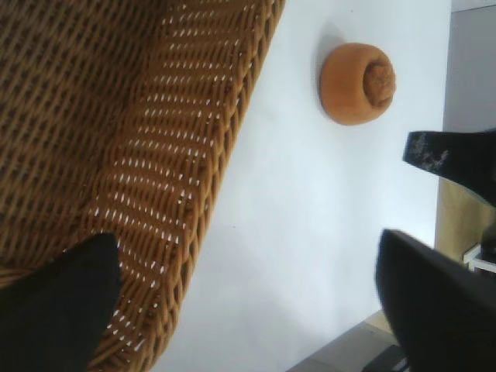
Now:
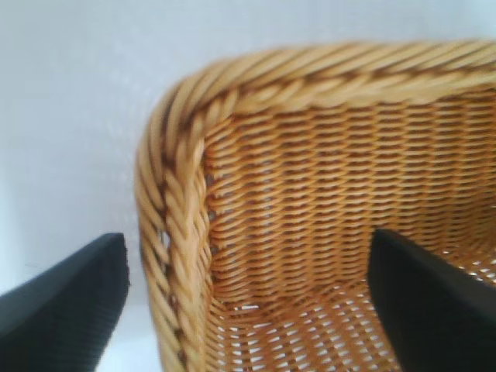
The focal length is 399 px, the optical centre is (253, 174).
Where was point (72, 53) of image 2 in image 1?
out of view
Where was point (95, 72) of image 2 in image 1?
out of view
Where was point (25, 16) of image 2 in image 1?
out of view
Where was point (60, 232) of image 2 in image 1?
out of view
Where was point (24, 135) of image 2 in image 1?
out of view
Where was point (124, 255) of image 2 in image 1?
on the gripper
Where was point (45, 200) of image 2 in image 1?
out of view
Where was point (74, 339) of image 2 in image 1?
on the gripper
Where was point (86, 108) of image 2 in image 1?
out of view
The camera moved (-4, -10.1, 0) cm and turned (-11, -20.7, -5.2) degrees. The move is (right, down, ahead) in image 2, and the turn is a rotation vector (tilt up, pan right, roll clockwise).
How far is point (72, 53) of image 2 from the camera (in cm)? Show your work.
Match in image 1: out of view, so can't triangulate
Estimated depth ~ 17.9 cm
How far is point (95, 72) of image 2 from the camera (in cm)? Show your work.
Match in image 1: out of view, so can't triangulate
Estimated depth ~ 18.5 cm
